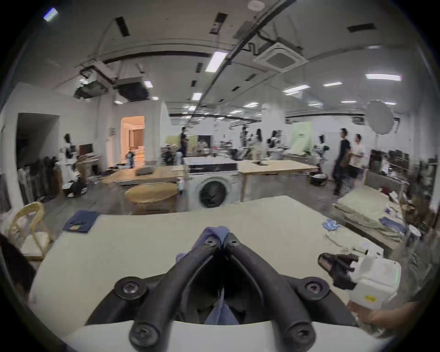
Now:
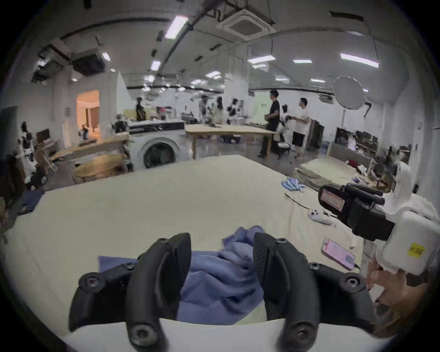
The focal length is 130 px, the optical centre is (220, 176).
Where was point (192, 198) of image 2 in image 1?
[257, 240]
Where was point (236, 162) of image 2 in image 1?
[284, 203]
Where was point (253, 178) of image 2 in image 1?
[300, 221]
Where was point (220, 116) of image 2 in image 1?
[259, 148]
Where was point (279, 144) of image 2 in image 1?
[317, 175]
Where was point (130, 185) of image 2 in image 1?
[199, 224]
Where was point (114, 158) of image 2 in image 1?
[168, 188]
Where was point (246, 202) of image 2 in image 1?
[297, 243]
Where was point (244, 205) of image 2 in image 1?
[295, 245]
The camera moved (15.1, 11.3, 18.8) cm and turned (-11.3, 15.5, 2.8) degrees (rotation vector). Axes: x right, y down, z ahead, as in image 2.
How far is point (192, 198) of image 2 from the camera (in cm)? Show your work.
Match in image 1: (257, 240)
Lens distortion: too large to triangulate
Depth by eye ≈ 56.2 cm
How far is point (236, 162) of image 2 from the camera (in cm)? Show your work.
Match in image 1: (284, 203)
Lens distortion: too large to triangulate
Depth by eye ≈ 104.7 cm
